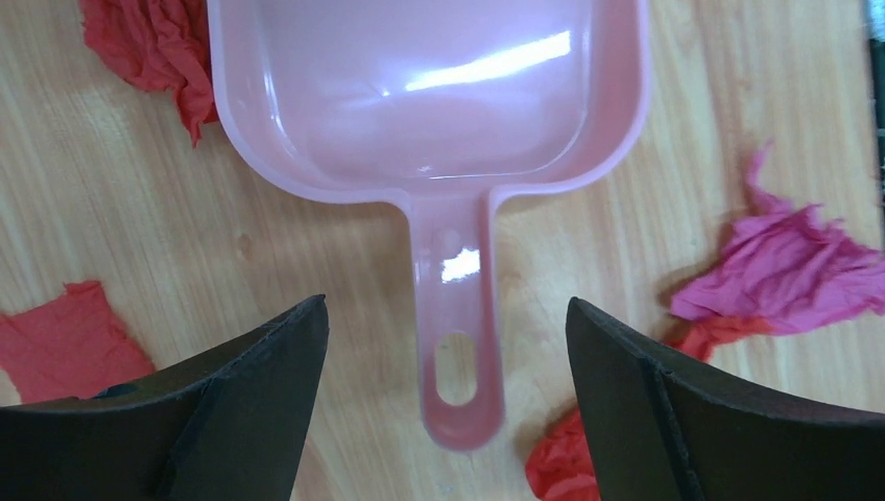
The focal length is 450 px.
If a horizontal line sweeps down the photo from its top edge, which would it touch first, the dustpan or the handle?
The dustpan.
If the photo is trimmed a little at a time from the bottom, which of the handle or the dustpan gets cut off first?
The handle.
